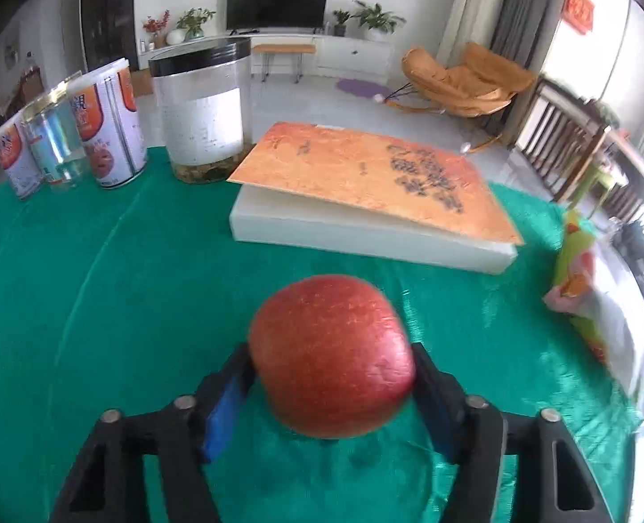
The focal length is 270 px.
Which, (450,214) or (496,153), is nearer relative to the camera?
(450,214)

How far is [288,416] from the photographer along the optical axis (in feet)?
0.276

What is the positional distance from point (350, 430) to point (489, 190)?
0.222 m

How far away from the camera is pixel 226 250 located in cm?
17.3

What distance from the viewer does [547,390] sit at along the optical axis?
126 mm

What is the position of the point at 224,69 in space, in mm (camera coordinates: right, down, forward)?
(-69, -136, 149)

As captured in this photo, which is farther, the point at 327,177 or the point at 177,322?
the point at 327,177

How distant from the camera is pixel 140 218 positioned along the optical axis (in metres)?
0.185

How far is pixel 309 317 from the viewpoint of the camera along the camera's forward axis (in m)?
0.084

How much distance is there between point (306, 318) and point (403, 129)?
1673mm

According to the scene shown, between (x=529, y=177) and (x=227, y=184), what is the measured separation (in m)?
1.916

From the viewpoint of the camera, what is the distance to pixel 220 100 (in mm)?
165

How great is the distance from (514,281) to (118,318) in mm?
287

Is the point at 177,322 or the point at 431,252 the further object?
the point at 431,252

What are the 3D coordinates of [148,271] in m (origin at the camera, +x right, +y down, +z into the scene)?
(-0.116, 0.005, 0.157)

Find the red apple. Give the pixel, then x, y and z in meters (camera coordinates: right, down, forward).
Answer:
[332, 356], at (0.003, 0.028, 0.078)

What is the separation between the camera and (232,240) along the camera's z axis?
0.178 m

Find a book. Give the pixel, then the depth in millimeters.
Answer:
(370, 184), 174 millimeters

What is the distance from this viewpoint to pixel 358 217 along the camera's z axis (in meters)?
0.162
